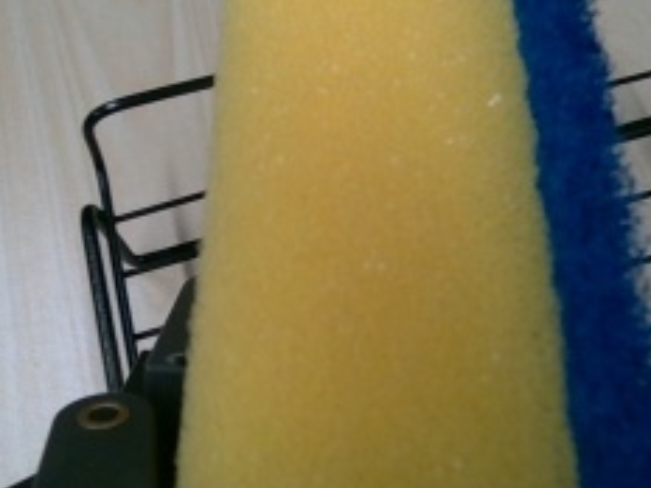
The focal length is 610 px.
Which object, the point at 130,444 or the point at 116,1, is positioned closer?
the point at 130,444

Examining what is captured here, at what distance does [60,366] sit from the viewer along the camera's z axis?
0.185 meters

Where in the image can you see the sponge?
(419, 239)

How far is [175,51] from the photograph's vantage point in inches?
9.14

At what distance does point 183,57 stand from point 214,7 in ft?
0.086

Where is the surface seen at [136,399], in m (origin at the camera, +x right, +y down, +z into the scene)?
(-0.026, 0.022, 0.082)

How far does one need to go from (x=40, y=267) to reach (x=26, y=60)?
89 millimetres

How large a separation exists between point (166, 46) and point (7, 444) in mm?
153

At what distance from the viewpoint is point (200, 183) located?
21.0 centimetres

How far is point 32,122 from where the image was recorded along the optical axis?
22.0 cm

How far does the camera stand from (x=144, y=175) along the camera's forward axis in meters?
0.211

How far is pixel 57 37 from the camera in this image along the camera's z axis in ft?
0.773

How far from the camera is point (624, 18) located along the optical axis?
236 mm

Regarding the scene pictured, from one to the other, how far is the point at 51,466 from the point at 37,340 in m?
0.135

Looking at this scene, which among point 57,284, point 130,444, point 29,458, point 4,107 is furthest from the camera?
point 4,107

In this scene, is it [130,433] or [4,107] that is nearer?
[130,433]

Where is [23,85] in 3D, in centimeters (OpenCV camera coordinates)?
(-11.6, -6.1, 22.7)

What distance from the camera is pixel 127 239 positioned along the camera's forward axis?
202mm
